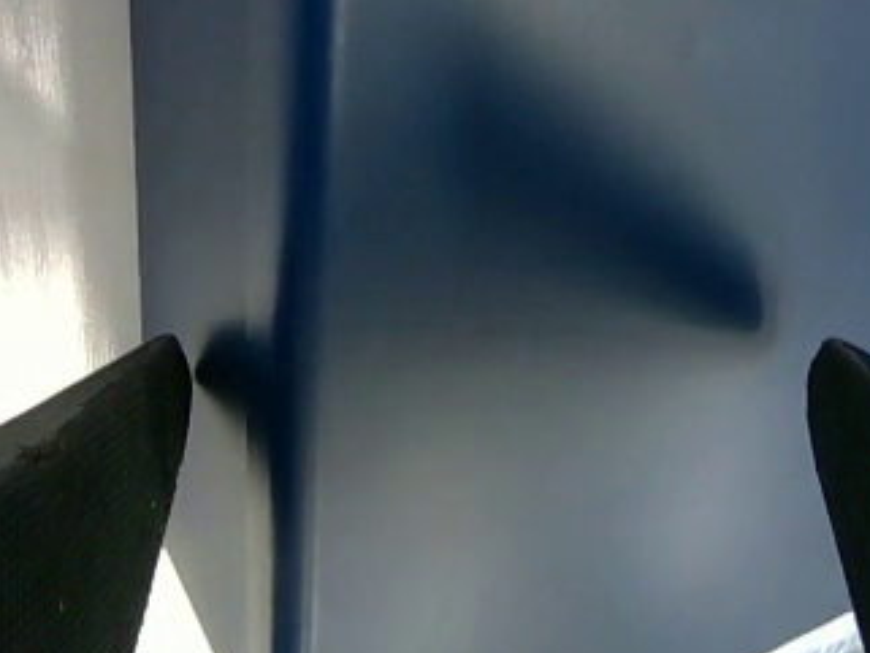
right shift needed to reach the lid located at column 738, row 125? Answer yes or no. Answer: Yes
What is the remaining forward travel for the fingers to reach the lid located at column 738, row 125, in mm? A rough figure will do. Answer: Something like 10 mm.
